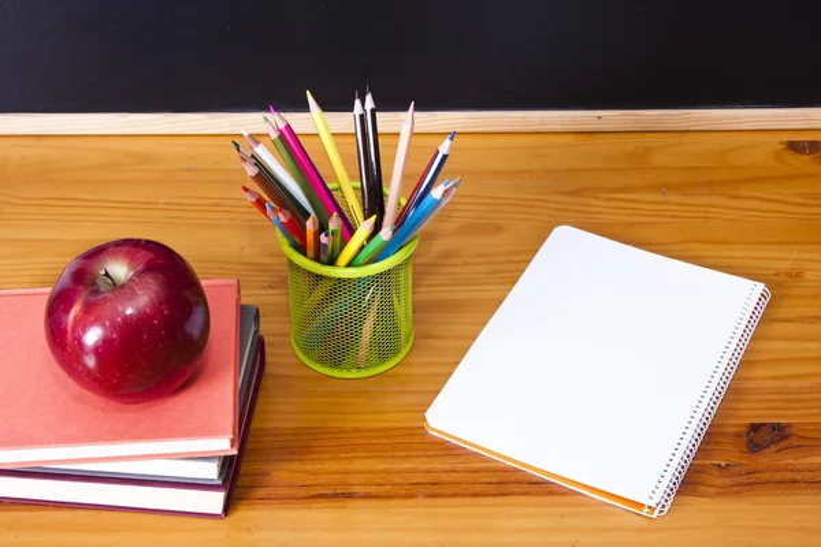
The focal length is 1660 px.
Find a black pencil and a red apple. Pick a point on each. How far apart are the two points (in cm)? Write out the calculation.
Black pencil: at (374, 159), depth ≈ 99.4 cm
Red apple: at (127, 320), depth ≈ 89.4 cm
Gap across the image ≈ 16.0 cm
Depth gap = 99.4 - 89.4 = 10.0 cm
Distance = √(gap across the image² + depth gap²) = √(16.0² + 10.0²) = 18.9 cm
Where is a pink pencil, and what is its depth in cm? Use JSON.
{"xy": [312, 174], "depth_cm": 97.9}
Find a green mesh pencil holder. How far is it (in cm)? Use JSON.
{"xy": [350, 312], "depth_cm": 99.5}
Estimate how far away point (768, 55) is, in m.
1.25
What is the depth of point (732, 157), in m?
1.23
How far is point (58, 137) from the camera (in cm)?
123.3
